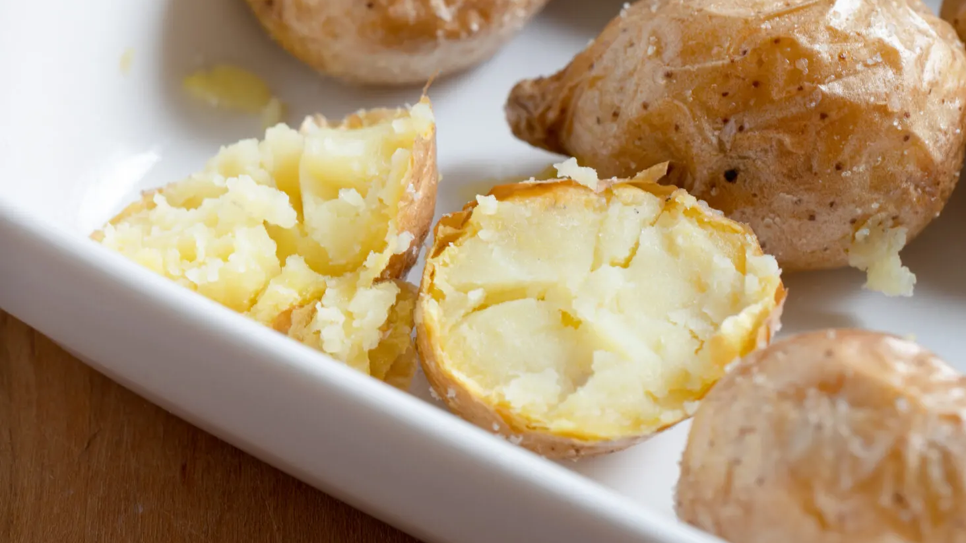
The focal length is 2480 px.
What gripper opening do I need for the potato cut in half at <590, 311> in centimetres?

3.5

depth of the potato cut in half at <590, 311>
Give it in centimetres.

31.0

